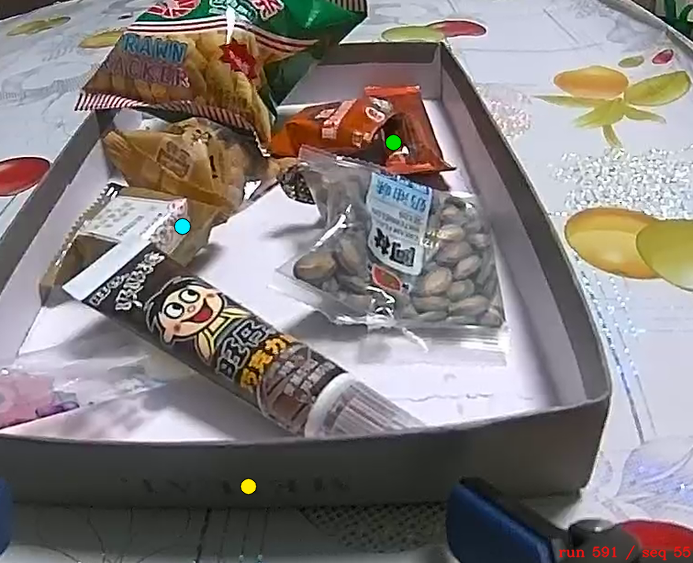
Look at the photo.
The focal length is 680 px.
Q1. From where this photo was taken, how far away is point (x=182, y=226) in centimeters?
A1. 25.6

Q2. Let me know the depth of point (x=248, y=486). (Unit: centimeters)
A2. 16.3

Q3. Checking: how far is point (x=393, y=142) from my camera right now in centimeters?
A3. 32.9

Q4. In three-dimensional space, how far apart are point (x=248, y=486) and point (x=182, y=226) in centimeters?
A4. 12.4

